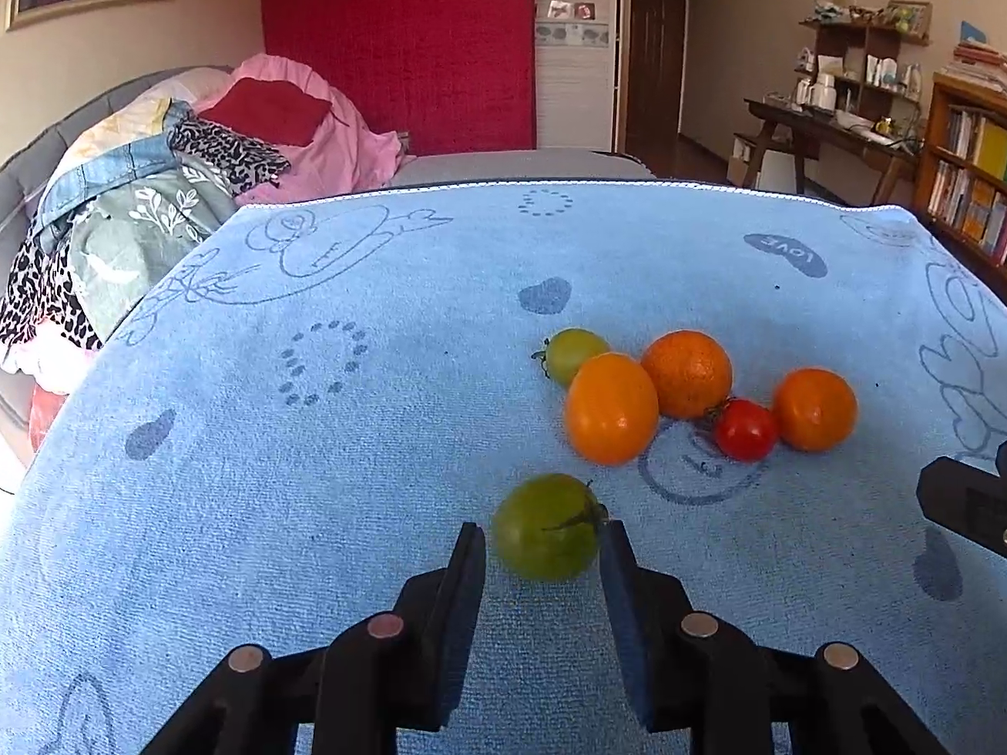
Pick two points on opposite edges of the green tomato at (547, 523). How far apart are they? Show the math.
True size ≈ 2.9 cm
Edges: (535, 579), (558, 473)
Size in pixels = √((558 − 535)² + (579 − 473)²) = 108 px
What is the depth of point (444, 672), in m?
0.068
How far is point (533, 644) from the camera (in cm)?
13.4
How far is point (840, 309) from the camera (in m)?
0.271
